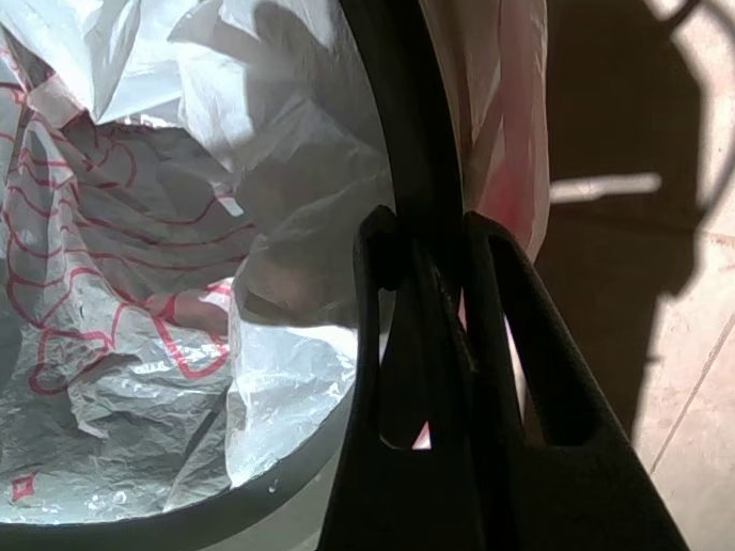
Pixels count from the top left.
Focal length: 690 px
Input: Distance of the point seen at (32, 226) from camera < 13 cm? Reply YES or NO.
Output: NO
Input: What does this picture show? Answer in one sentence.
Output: It shows a black gripper at the edge of a plastic-lined container standing on a sunlit tiled floor.
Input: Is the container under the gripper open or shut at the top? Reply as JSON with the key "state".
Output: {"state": "open"}
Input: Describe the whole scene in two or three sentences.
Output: A black gripper reaches in from the bottom of the view, with its fingers at the dark rim of a container lined with thin, crinkled plastic. Some of the plastic is whitish and some is see-through with red line markings, and a pinkish piece hangs outside the rim. Bright light falls on a light tiled floor at the right, where there is also a large dark shadow.
